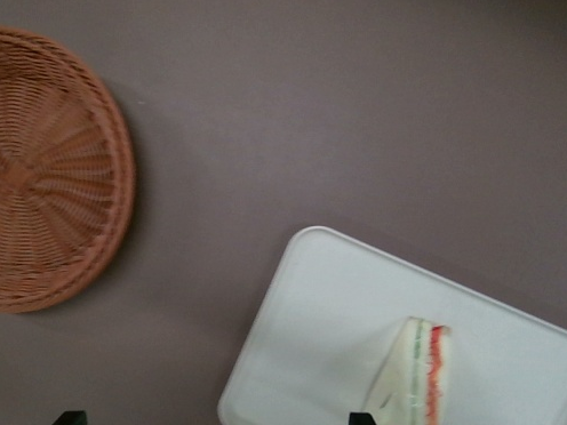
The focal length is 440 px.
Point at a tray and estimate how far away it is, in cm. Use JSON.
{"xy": [341, 297], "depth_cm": 50.4}
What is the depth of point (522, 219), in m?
0.479
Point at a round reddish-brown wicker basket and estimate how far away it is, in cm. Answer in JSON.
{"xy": [12, 163], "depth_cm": 50.0}
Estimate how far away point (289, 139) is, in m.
0.488
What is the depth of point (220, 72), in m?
0.483
